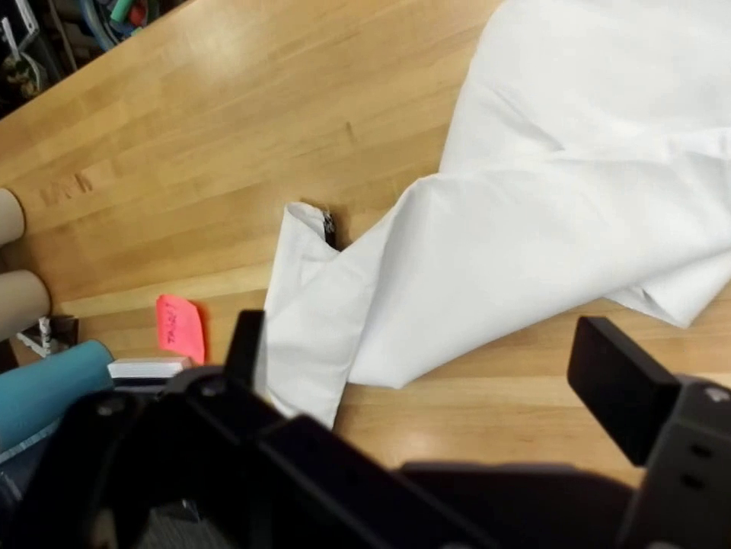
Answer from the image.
<question>How far from the camera would you say the spot at pixel x=178, y=391 is? Tell me briefly.</question>
<answer>Its depth is about 111mm.</answer>
<question>Is the spot at pixel x=691, y=36 nearer than 170mm to the camera or not?</question>
<answer>no</answer>
<question>Range to the spot at pixel x=372, y=445? Tell me briefly.</question>
<answer>I'd say 563mm.</answer>
<question>Give me the range from the camera to the spot at pixel x=659, y=474. Tell me briefly.</question>
<answer>Close to 88mm.</answer>
<question>Estimate depth: the spot at pixel x=76, y=162. Tell me briefly.</question>
<answer>Somewhere near 660mm.</answer>
<question>camera distance: the spot at pixel x=651, y=473 less than the spot at pixel x=367, y=69?</question>
<answer>yes</answer>
<question>Could you tell me how far apart the spot at pixel x=659, y=474 and the spot at pixel x=367, y=69 really are? Tell me briefly.</question>
<answer>They're about 416mm apart.</answer>
<question>I need the actual distance from the spot at pixel x=76, y=162 to the spot at pixel x=691, y=36, not the on-screen one. Tell me briefly.</question>
<answer>629mm</answer>
